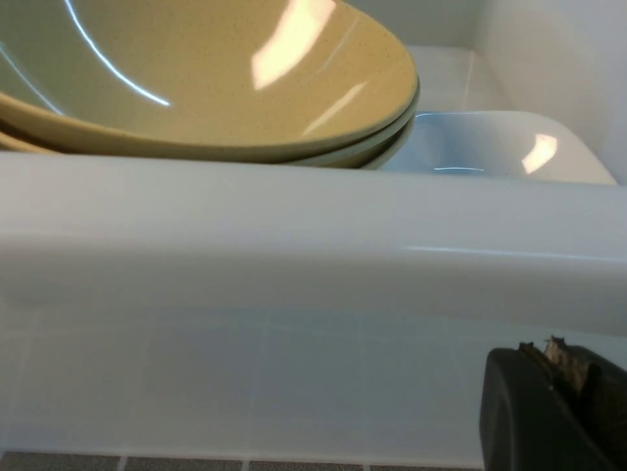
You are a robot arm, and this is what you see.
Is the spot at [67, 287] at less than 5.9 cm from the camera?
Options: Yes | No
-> No
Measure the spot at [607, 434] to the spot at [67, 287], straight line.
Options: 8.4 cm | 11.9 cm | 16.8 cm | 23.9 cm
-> 11.9 cm
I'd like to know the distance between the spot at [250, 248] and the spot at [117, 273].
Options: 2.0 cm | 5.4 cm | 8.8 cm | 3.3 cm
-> 3.3 cm
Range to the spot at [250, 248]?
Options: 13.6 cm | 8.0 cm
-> 13.6 cm
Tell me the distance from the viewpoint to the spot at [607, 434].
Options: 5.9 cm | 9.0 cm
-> 9.0 cm
